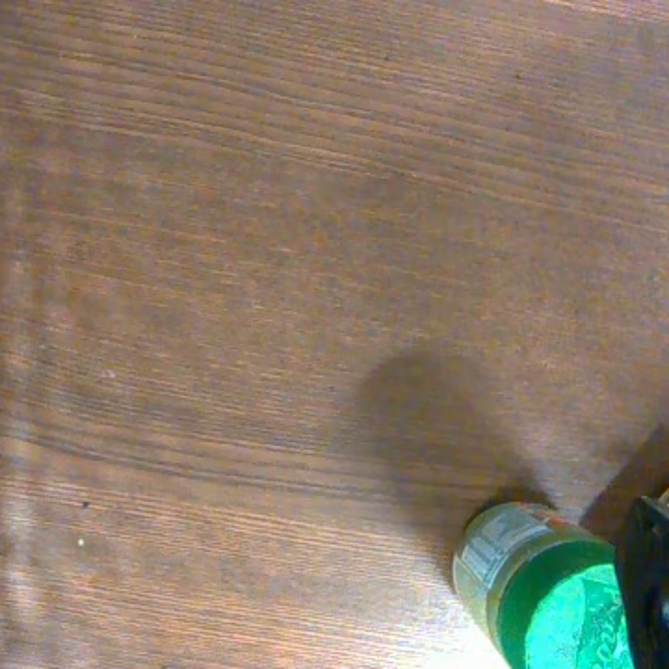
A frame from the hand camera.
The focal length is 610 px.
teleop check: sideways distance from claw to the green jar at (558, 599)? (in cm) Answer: 10.3 centimetres right.
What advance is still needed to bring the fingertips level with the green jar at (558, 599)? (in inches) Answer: 3.4 inches.
